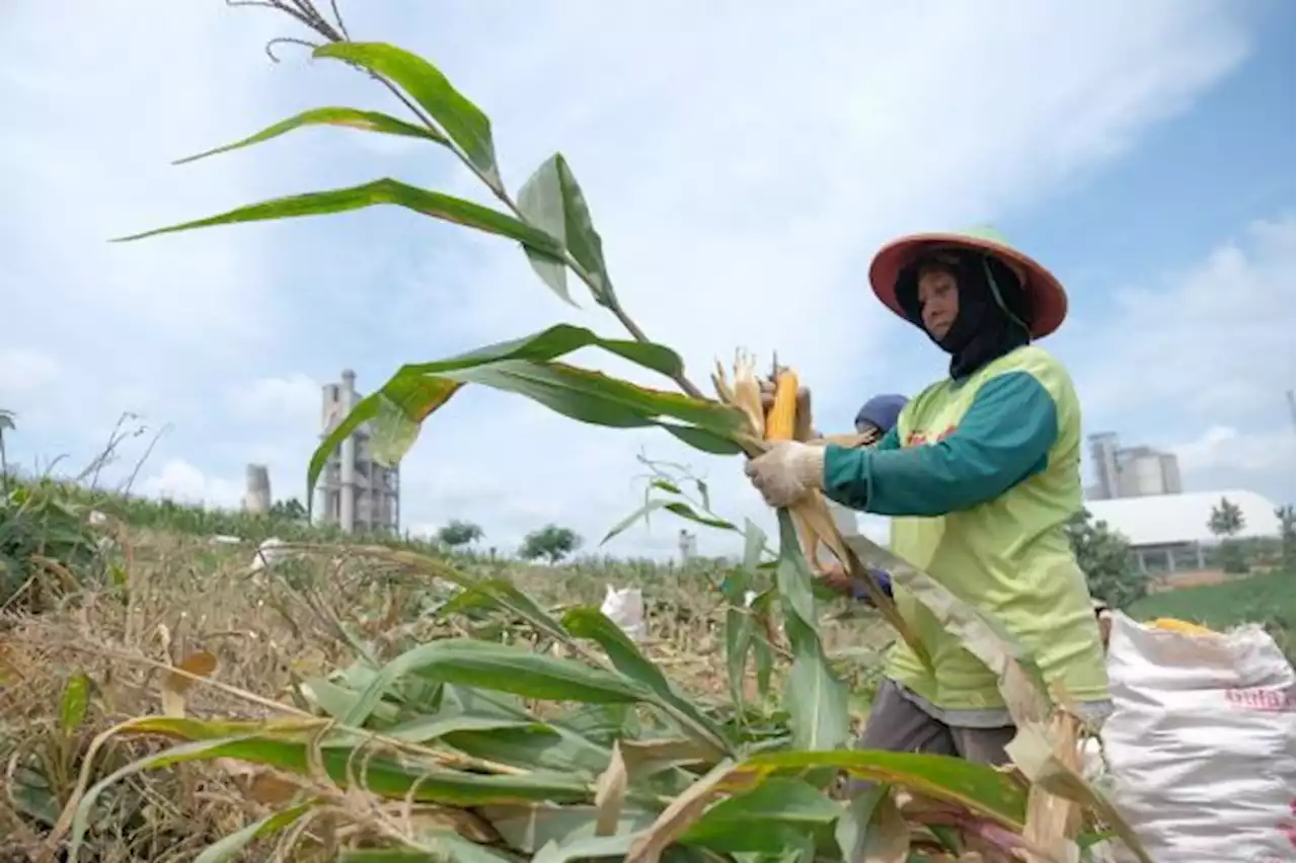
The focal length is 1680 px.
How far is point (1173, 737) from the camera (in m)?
2.87
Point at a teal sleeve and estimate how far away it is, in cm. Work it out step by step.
Position in the image: (954, 460)
Edges: (834, 499), (1057, 416)
Size in pixels = √((1057 − 834)² + (499 − 416)²) = 238 px
Physical size ≈ 41.4 cm
Distance from the camera = focal length × physical size ÷ size in pixels = 1680 × 41.4 ÷ 238 = 292.2 cm
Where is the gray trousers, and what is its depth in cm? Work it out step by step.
Position in the image: (926, 733)
Edges: (865, 726), (1006, 746)
Size in pixels = √((1006 − 865)² + (746 − 726)²) = 142 px
Physical size ≈ 27.0 cm
Distance from the camera = focal length × physical size ÷ size in pixels = 1680 × 27.0 ÷ 142 = 319.4 cm
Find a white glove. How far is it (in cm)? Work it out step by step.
Position in the image: (787, 472)
Edges: (753, 483), (823, 459)
Size in pixels = √((823 − 753)² + (483 − 459)²) = 74 px
Physical size ≈ 12.4 cm
Distance from the camera = focal length × physical size ÷ size in pixels = 1680 × 12.4 ÷ 74 = 281.5 cm
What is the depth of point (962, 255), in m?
3.25
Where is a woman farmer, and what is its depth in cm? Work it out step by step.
Position in the image: (969, 494)
Edges: (958, 233), (985, 762)
Size in pixels = √((985 − 958)² + (762 − 233)²) = 530 px
Physical size ≈ 96.2 cm
Distance from the camera = focal length × physical size ÷ size in pixels = 1680 × 96.2 ÷ 530 = 304.9 cm
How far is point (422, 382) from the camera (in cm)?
267.2
